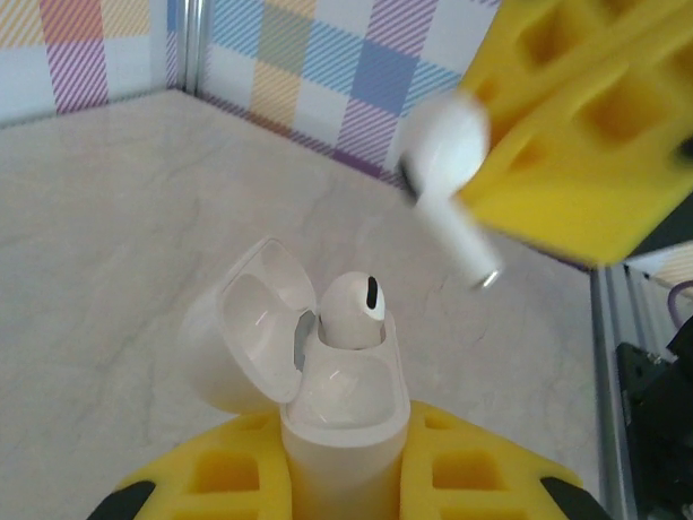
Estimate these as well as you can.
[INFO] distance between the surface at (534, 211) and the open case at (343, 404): 4.7 centimeters
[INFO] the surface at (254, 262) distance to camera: 8.2 centimeters
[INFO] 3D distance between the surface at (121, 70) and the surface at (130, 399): 56.1 centimeters
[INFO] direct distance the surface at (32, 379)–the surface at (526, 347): 42.1 centimeters
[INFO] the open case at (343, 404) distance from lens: 6.9 centimeters
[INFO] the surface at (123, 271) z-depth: 38.6 centimeters
